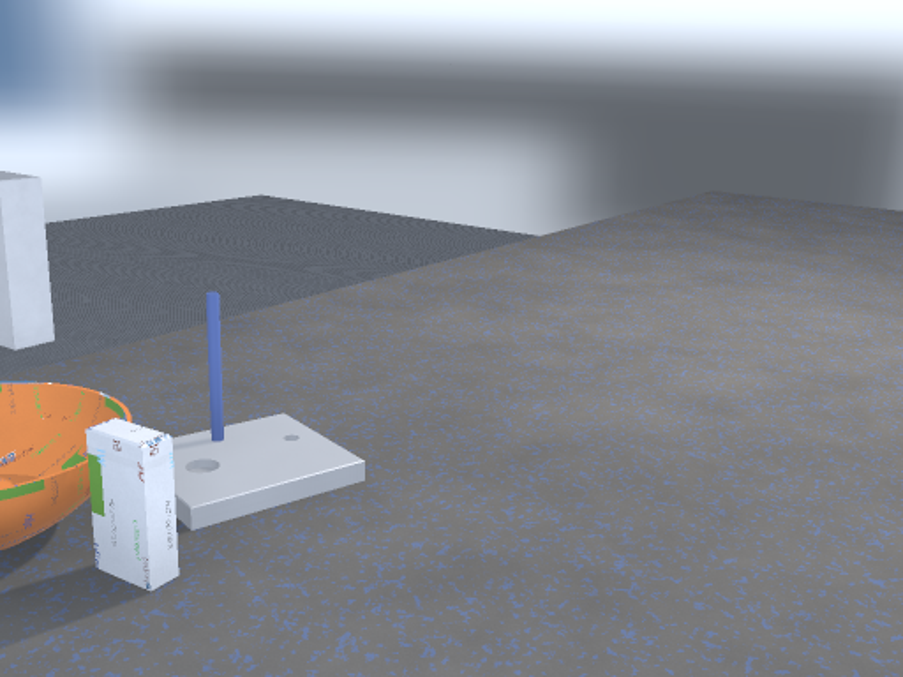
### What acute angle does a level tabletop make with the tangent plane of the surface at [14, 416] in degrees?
Roughly 57 deg

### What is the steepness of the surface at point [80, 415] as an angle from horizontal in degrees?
Roughly 63 deg

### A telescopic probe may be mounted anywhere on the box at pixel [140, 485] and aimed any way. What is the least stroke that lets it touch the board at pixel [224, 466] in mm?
Roughly 26 millimetres

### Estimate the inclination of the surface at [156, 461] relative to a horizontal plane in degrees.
Roughly 90 deg

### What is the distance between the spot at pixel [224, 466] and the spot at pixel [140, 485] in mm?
Roughly 85 millimetres

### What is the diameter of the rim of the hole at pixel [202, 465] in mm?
Roughly 14 millimetres

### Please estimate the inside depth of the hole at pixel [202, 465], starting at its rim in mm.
Roughly 4 millimetres

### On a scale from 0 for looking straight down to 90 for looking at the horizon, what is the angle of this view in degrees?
Roughly 74 deg

